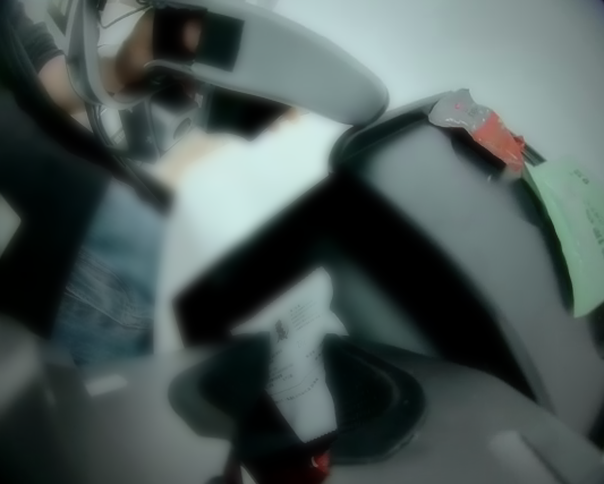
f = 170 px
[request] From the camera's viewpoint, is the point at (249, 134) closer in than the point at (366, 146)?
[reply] No
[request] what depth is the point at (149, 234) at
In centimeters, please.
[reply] 17.7 centimeters
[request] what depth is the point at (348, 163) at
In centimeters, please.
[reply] 7.9 centimeters
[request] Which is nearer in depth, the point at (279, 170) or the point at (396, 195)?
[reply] The point at (396, 195)
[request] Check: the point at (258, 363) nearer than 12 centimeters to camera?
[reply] Yes
